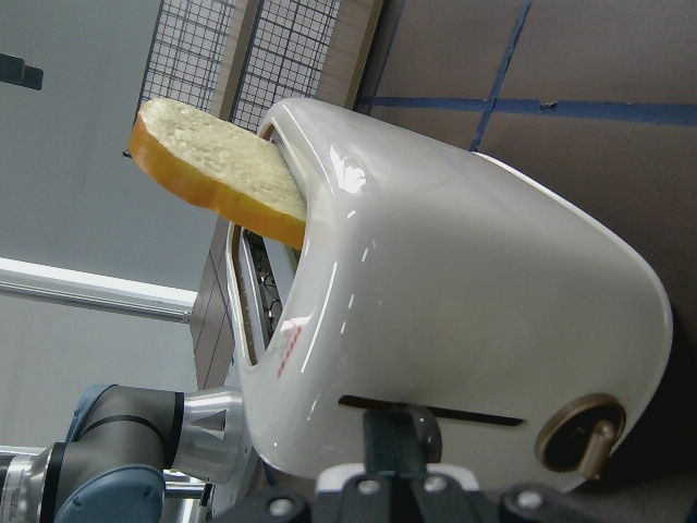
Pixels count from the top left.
Is the spot at x=510, y=455 nearer to the camera than the spot at x=534, y=505, or the other way round?
spot at x=534, y=505

Distance of the round knob at x=576, y=437 from the lens? Give it in meters. Round it. Just the number.
0.20

the spot at x=680, y=86 further than 0.4 m from cam
(Y/N)
N

how far the spot at x=431, y=202 from the spot at x=422, y=487
Give it in meters. Round it. Just the number.
0.10

Is the spot at x=422, y=487 out past 0.2 m from the camera? (Y/N)
N

How far into the scene is the spot at x=431, y=202, counting from the camera? Give it in meters. Round it. Just the number.
0.18

Of the spot at x=183, y=470 and the spot at x=499, y=243, is the latter farther from the camera? (Y/N)
N

The spot at x=499, y=243 from the spot at x=534, y=505, distance? Give it in meters. Round it. Just the number.
0.10

